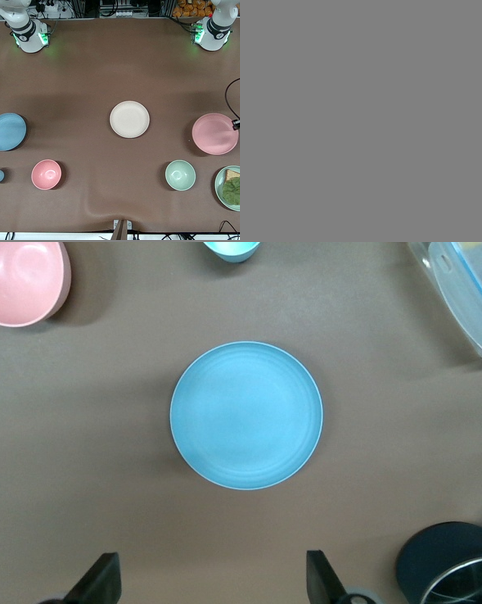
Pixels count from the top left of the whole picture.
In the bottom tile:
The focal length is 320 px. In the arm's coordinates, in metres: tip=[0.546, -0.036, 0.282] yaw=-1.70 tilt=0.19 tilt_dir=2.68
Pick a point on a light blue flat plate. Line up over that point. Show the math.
Light blue flat plate: at (246, 415)
Spot straight below the gripper: (238, 422)
Offset right in the image ≈ 0.012 m
Offset up in the image ≈ 0.010 m
Image right, in the arm's axes = (cos(yaw), sin(yaw)) = (cos(-1.70), sin(-1.70)) = (-0.129, -0.992)
Image up, in the arm's axes = (-sin(yaw), cos(yaw)) = (0.992, -0.129)
Move = offset right * image right + offset up * image up = 0.012 * (-0.129, -0.992) + 0.010 * (0.992, -0.129) = (0.008, -0.013) m
Target = tip + move = (0.546, -0.036) + (0.008, -0.013) = (0.554, -0.049) m
Length of the move = sqrt(0.008^2 + (-0.013)^2) = 0.015 m
Lined up before moving (within 0.02 m)? 0.015 < 0.02, so yes
